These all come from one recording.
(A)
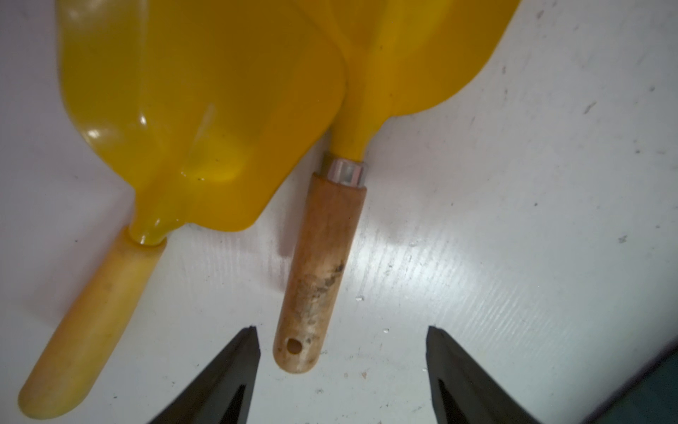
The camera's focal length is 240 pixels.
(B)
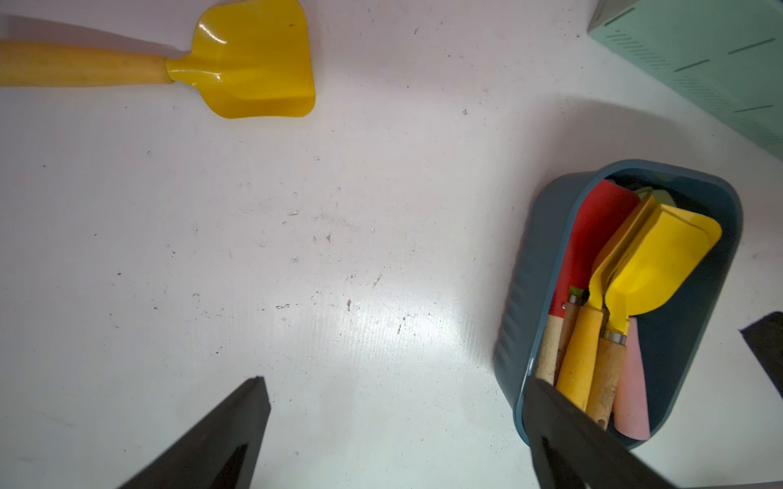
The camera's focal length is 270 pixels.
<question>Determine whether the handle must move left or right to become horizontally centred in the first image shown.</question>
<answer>Right.</answer>
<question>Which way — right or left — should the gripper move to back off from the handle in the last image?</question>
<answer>Right.</answer>
